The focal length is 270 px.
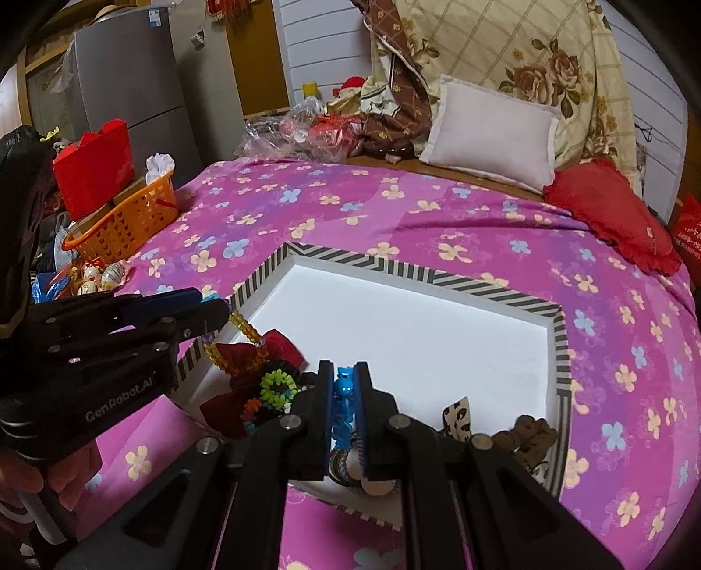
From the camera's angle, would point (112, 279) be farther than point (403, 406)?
Yes

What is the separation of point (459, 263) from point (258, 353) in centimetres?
25.9

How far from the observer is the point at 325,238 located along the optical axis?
0.359m

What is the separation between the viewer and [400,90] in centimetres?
63.2

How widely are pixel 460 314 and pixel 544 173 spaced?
2.028ft

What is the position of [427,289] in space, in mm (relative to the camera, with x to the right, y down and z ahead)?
(94, -11, 272)

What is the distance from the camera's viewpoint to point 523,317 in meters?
0.227

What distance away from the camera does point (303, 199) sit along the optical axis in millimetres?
493

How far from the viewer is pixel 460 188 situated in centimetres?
45.0

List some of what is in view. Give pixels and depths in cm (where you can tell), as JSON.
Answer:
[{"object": "brown scrunchie", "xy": [532, 436], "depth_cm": 13.6}, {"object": "orange basket", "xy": [127, 219], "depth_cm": 42.8}, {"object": "blue bead bracelet", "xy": [343, 405]}, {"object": "neon bead bracelet", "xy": [276, 386]}, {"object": "orange beads", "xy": [245, 331]}, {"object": "leopard bow", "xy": [455, 414], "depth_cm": 17.2}]

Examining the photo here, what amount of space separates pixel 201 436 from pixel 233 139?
1.630 metres

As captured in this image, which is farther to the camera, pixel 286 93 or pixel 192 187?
pixel 286 93

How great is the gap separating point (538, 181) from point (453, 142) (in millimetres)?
267

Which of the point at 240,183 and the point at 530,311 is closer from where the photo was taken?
the point at 530,311

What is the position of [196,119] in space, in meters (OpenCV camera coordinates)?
(-0.932, -1.182, 1.278)

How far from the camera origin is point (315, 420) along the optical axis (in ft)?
0.255

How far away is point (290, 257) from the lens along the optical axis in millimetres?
331

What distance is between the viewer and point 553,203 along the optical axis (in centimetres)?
46.0
